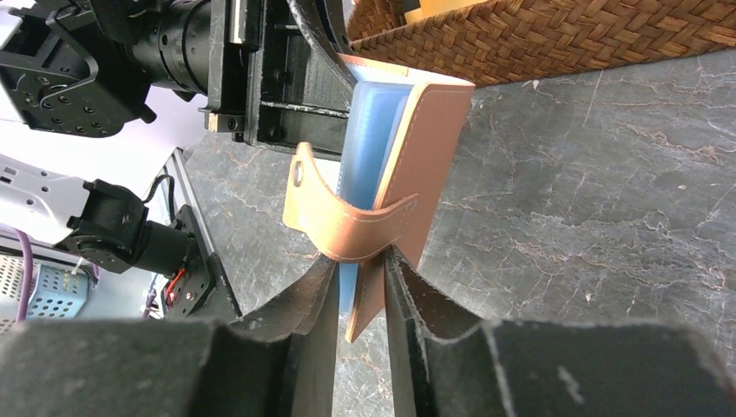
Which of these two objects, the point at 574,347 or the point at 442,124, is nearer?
the point at 574,347

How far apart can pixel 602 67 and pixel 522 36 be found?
57mm

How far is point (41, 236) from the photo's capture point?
1.260ft

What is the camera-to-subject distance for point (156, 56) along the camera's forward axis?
225 millimetres

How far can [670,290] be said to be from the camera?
7.22 inches

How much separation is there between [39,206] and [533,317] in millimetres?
455

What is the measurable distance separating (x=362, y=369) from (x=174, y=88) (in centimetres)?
23.4

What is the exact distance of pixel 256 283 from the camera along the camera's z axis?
0.401 meters

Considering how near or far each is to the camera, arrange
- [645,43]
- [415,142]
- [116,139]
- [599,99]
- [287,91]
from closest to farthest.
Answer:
[415,142]
[287,91]
[645,43]
[599,99]
[116,139]

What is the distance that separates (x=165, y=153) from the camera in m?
0.735

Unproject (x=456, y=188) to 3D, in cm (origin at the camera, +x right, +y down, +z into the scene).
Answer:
(6.9, -1.6, 28.7)

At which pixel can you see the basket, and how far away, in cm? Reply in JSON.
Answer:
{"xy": [555, 35], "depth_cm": 23.2}

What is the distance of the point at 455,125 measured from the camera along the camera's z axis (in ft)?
0.466

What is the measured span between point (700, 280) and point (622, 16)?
14.5 cm

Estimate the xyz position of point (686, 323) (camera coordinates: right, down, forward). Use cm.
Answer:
(15.1, 5.4, 17.5)

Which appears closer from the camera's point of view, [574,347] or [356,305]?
[574,347]

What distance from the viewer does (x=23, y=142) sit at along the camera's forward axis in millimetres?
611

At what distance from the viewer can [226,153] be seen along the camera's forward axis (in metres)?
0.577
